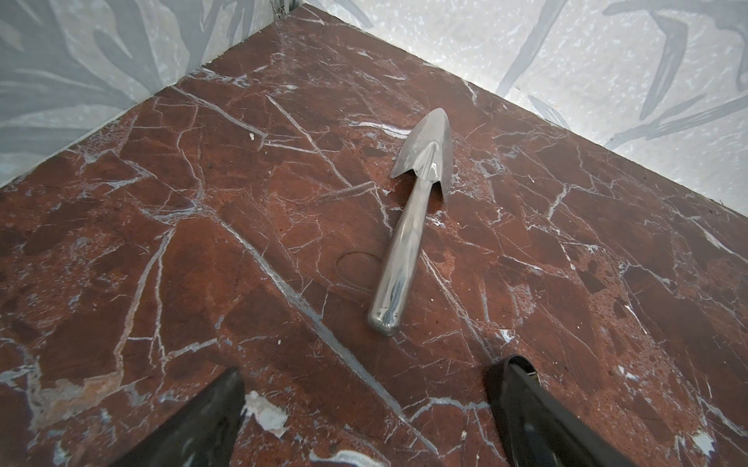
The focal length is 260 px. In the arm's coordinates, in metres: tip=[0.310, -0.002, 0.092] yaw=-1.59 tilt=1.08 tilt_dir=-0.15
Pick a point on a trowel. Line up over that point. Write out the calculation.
Trowel: pixel (424, 156)
Spot straight below the gripper: (337, 401)
Error right in the image ~ 0.070 m
Error up in the image ~ 0.193 m
Image right, in the arm's axes = (cos(yaw), sin(yaw)) = (cos(-1.59), sin(-1.59)) = (-0.019, -1.000)
Image up, in the arm's axes = (-sin(yaw), cos(yaw)) = (1.000, -0.019)
Move = error right * image right + error up * image up = 0.070 * (-0.019, -1.000) + 0.193 * (1.000, -0.019) = (0.192, -0.074) m
Goal = tip + move = (0.310, -0.002) + (0.192, -0.074) = (0.502, -0.076) m
Length of the move = sqrt(0.192**2 + (-0.074)**2) = 0.206 m
Already lined up (within 0.02 m)? 0.206 >= 0.02, so no
